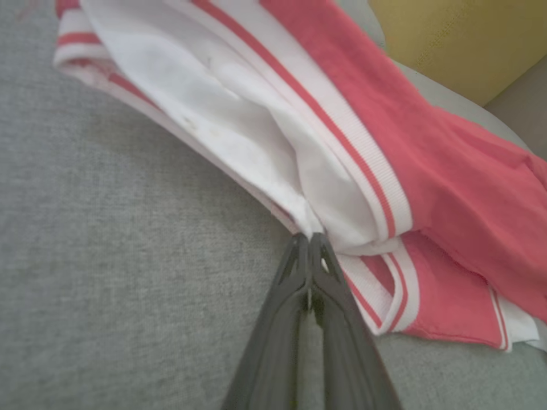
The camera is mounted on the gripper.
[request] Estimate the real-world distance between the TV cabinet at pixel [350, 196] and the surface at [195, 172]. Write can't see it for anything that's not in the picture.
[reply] can't see it
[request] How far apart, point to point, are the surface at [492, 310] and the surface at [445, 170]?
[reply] About 8.8 centimetres.
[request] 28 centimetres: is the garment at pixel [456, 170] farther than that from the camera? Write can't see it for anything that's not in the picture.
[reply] Nope.
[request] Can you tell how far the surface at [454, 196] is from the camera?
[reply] About 11.1 centimetres.
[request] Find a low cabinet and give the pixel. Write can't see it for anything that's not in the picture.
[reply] can't see it
